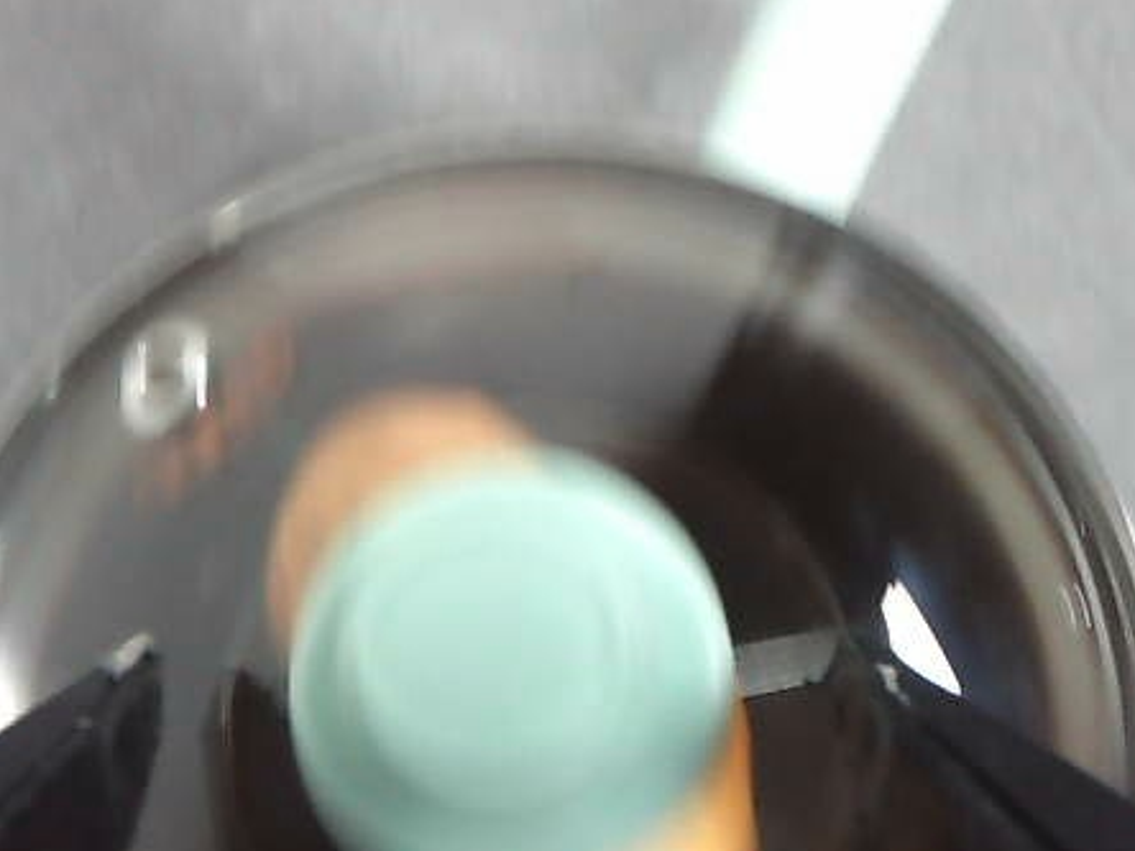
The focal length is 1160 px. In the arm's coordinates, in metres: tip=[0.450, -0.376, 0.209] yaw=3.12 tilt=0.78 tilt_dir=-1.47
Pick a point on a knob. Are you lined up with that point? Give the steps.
Knob: pixel (512, 670)
Going straight down, the gripper lands at: (509, 679)
Gap right in the image ≈ 0.002 m
Gap up in the image ≈ -0.002 m
Image right, in the arm's axes = (cos(yaw), sin(yaw)) = (cos(3.12), sin(3.12)) = (-1.000, 0.022)
Image up, in the arm's axes = (-sin(yaw), cos(yaw)) = (-0.022, -1.000)
Move = gap right × image right + gap up × image up = 0.002 × (-1.000, 0.022) + (-0.002) × (-0.022, -1.000) = (-0.002, 0.002) m
Goal = tip + move = (0.450, -0.376) + (-0.002, 0.002) = (0.448, -0.374) m
Length of the move = √((-0.002)² + 0.002²) = 0.003 m
Lined up (within 0.02 m)? 0.003 < 0.02, so yes
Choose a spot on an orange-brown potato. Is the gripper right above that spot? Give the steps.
Orange-brown potato: pixel (392, 456)
Going straight down, the gripper lands at: (509, 679)
Gap right in the image ≈ -0.021 m
Gap up in the image ≈ 0.039 m
Image right, in the arm's axes = (cos(yaw), sin(yaw)) = (cos(3.12), sin(3.12)) = (-1.000, 0.022)
Image up, in the arm's axes = (-sin(yaw), cos(yaw)) = (-0.022, -1.000)
Move = gap right × image right + gap up × image up = -0.021 × (-1.000, 0.022) + 0.039 × (-0.022, -1.000) = (0.020, -0.039) m
Goal = tip + move = (0.450, -0.376) + (0.020, -0.039) = (0.470, -0.415) m
Length of the move = √(0.020² + (-0.039)²) = 0.044 m
Lined up (within 0.02 m)? 0.044 ≥ 0.02, so no
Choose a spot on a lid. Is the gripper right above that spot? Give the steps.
Lid: pixel (504, 300)
Going straight down, the gripper lands at: (509, 679)
Gap right in the image ≈ -0.004 m
Gap up in the image ≈ 0.064 m
Image right, in the arm's axes = (cos(yaw), sin(yaw)) = (cos(3.12), sin(3.12)) = (-1.000, 0.022)
Image up, in the arm's axes = (-sin(yaw), cos(yaw)) = (-0.022, -1.000)
Move = gap right × image right + gap up × image up = -0.004 × (-1.000, 0.022) + 0.064 × (-0.022, -1.000) = (0.003, -0.064) m
Goal = tip + move = (0.450, -0.376) + (0.003, -0.064) = (0.453, -0.440) m
Length of the move = √(0.003² + (-0.064)²) = 0.064 m
Lined up (within 0.02 m)? 0.064 ≥ 0.02, so no
